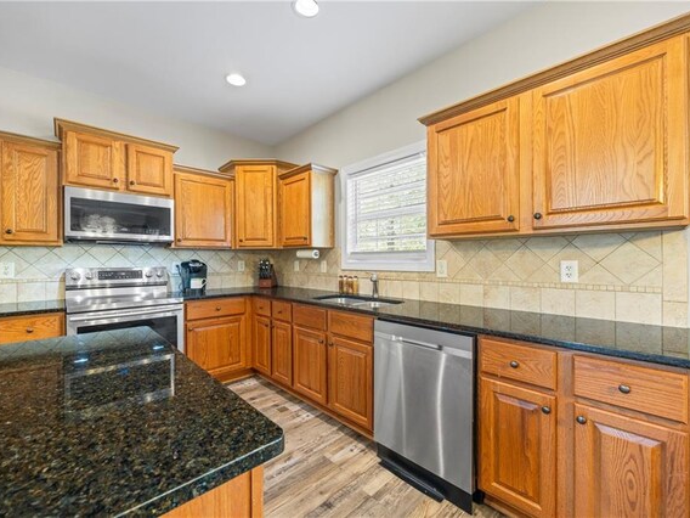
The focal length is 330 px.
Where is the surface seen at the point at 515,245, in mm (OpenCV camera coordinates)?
(1070, -87, 2077)

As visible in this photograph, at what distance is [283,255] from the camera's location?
403cm

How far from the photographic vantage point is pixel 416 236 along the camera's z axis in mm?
2704

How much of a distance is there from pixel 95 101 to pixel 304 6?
7.62ft

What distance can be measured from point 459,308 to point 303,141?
2.70 meters

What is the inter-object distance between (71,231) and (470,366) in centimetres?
303

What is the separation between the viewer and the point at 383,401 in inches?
79.9

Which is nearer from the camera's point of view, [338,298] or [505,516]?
[505,516]

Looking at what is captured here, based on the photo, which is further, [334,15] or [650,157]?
[334,15]

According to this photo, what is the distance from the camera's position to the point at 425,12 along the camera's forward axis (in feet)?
6.79

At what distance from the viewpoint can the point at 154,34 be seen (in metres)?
2.22

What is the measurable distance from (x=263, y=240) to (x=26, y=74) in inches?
93.4

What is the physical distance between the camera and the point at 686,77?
1.34m

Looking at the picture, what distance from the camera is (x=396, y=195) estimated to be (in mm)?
2867

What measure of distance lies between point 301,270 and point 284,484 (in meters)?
2.25

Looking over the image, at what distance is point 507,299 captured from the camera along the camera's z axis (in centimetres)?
211

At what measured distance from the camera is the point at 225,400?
2.46 ft

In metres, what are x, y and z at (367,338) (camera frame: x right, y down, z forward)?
(0.15, 0.53, 2.16)

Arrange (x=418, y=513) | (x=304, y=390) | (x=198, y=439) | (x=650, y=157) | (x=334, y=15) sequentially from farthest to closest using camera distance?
(x=304, y=390)
(x=334, y=15)
(x=418, y=513)
(x=650, y=157)
(x=198, y=439)

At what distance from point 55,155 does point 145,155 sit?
0.63 m

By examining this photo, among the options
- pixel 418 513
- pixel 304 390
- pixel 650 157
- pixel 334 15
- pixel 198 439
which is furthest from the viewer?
pixel 304 390

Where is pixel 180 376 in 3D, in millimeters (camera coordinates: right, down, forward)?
(-458, 326, 895)

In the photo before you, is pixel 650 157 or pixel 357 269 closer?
pixel 650 157
